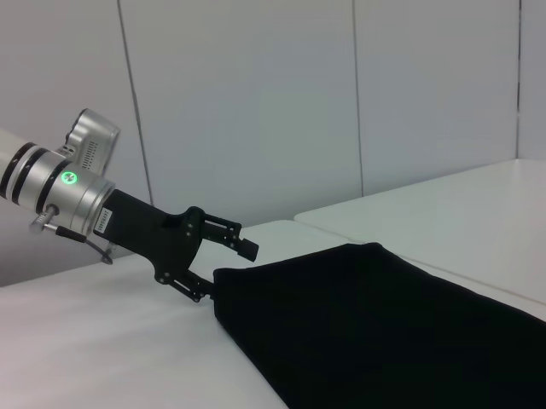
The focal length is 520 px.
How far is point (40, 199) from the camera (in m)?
0.480
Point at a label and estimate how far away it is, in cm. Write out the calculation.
Position in the image: (105, 216)
Endpoints: (98, 232), (107, 210)
Span in pixels = √((107 − 98)² + (232 − 210)²) = 24 px
Actual span ≈ 2.3 cm
Depth = focal length × actual span / span in pixels = 520 × 2.3 / 24 = 49.8 cm
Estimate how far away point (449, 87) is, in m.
1.027
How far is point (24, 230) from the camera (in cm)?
74.3
